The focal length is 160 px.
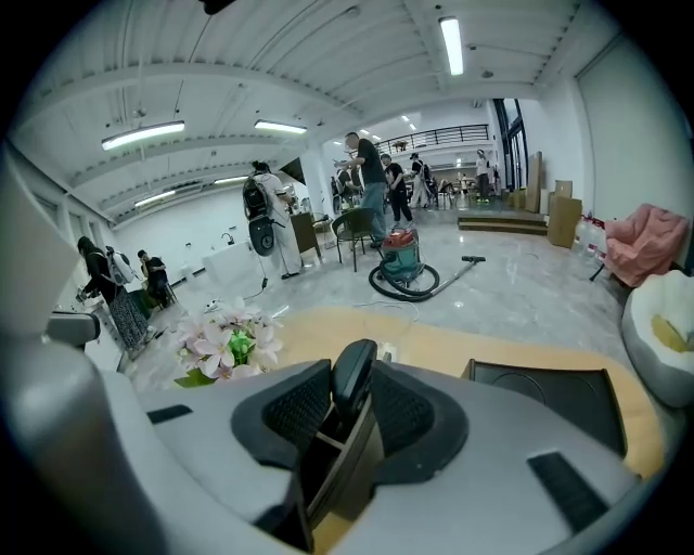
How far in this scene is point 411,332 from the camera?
350 mm

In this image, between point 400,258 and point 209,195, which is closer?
point 400,258

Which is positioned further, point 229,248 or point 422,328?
point 229,248

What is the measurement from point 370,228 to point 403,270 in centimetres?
69.4

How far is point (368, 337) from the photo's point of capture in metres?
0.37

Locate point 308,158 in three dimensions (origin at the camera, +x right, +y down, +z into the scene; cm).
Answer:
(-121.1, -359.2, 415.3)

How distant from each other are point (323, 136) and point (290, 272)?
156.61 inches

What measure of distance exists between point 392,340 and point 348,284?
1.28 meters

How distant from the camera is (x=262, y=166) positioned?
5.377ft

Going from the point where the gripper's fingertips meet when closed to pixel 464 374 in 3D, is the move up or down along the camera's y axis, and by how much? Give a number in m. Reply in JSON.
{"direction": "down", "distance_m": 0.081}

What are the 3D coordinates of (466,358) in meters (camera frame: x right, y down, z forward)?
(0.223, 0.150, 0.255)

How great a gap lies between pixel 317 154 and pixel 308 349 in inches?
204.27

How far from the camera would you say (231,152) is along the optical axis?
2970mm

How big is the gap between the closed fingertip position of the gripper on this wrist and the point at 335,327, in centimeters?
32.4

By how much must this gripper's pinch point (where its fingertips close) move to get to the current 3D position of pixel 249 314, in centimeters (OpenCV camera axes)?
(-16.0, 0.6, 14.2)

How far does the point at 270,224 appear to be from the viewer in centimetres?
176.8

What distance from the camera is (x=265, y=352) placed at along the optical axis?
233 millimetres

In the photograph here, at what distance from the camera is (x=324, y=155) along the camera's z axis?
4023 millimetres

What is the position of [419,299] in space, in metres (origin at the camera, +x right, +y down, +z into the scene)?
(0.517, 0.149, 1.158)

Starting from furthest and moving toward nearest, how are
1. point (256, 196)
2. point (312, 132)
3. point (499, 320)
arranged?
point (312, 132)
point (256, 196)
point (499, 320)

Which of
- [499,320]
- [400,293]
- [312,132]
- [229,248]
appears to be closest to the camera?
[499,320]

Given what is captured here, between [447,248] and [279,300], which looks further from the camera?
[447,248]

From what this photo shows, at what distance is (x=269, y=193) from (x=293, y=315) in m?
1.74

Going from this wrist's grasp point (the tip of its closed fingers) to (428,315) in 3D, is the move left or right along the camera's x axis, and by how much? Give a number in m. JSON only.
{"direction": "right", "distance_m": 0.532}

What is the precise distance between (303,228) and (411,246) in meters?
1.67

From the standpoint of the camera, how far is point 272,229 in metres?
1.82

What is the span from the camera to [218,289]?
2366 mm
